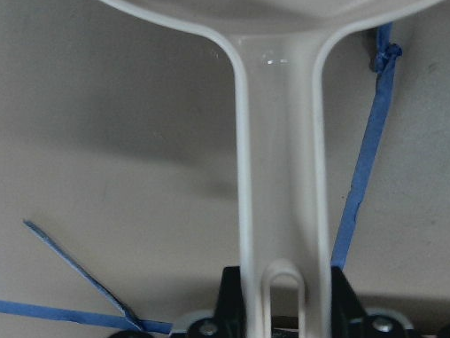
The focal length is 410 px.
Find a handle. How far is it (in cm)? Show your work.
Pixel: (283, 220)
Edges: (239, 196), (325, 195)
Size in pixels = √((325 - 239)² + (196 - 195)²) = 86 px
Physical size ≈ 3.1 cm
Depth = focal length × physical size / size in pixels = 410 × 3.1 / 86 = 14.8 cm
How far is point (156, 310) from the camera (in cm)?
27.2
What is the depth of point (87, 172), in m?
0.244
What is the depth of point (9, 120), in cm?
23.4
